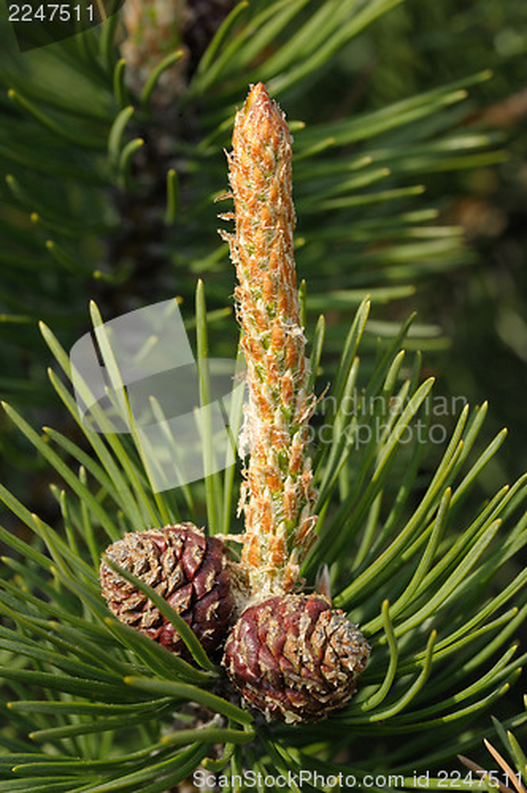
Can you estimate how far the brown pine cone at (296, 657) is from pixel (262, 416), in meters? 0.037 m.
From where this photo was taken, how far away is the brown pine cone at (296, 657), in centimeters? 19.6 cm.
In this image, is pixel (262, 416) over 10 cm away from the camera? Yes.
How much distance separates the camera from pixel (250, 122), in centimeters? 18.9 cm.
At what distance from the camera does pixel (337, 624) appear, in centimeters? 19.6 cm.
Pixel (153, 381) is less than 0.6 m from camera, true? Yes.
